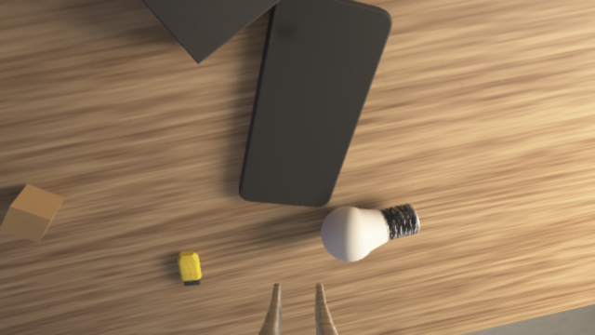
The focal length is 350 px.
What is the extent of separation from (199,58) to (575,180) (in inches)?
13.28

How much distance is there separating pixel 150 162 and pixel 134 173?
0.01m

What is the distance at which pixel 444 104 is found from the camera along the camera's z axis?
25.3cm

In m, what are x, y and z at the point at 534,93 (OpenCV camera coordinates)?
(0.174, -0.054, 0.259)

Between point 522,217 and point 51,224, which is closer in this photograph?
point 51,224

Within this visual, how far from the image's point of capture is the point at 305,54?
0.687 ft

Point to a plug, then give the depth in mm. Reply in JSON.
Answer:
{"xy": [189, 268], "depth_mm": 295}

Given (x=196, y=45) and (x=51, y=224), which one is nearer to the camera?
(x=196, y=45)

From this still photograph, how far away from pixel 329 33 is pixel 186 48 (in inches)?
3.20

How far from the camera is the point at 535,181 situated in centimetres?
31.2

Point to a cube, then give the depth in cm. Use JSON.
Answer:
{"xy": [32, 213], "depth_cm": 22.4}

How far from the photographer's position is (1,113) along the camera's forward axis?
0.21 m

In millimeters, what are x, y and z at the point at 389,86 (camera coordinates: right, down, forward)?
(62, -55, 238)

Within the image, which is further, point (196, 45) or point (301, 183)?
point (301, 183)

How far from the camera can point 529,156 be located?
29.4 cm

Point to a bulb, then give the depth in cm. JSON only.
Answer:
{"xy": [365, 229], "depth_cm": 26.3}

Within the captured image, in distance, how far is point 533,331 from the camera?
1796 mm

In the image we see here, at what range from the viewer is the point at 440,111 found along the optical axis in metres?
0.26

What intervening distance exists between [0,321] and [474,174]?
42.6 centimetres

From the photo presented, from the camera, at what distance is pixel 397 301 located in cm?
38.3

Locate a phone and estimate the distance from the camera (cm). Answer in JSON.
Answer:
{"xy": [310, 98], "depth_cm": 22.5}
